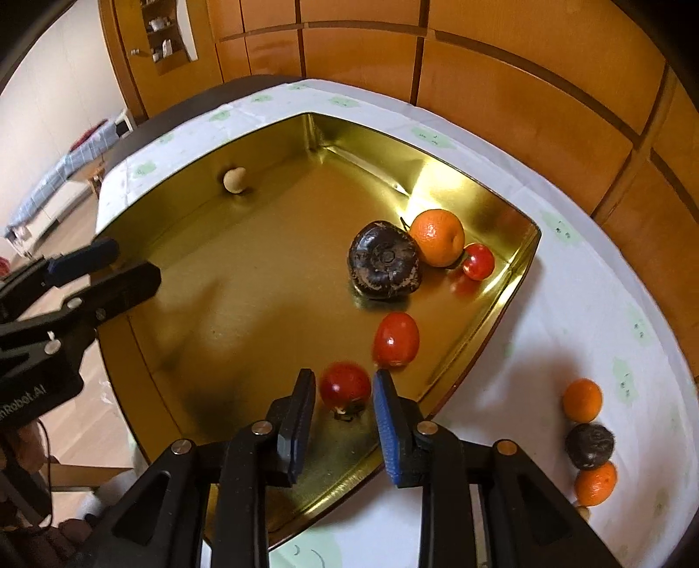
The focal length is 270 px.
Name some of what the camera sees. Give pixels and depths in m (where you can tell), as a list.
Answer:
- gold tray (503, 289)
- red tomato (345, 387): 0.110 m

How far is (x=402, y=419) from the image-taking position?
8.4 centimetres

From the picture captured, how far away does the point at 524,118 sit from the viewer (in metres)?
0.257

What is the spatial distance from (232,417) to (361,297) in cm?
11.9

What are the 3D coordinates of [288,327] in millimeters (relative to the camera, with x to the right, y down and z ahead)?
(-38, 15, 179)

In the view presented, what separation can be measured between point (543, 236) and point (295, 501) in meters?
0.323

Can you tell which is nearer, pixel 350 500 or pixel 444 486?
pixel 444 486

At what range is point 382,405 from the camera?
0.095 metres

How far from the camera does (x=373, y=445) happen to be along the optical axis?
0.465ft

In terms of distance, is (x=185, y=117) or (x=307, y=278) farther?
(x=185, y=117)

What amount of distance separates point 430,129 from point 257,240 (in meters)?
0.306

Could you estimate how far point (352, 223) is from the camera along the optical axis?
0.222m

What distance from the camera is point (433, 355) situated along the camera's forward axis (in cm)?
16.8

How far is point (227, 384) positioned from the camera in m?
0.160

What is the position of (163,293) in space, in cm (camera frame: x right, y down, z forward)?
(-15.4, -1.0, 19.2)

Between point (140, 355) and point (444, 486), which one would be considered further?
point (140, 355)

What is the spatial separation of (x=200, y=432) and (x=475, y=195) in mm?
266

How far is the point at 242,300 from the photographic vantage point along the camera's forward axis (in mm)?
189
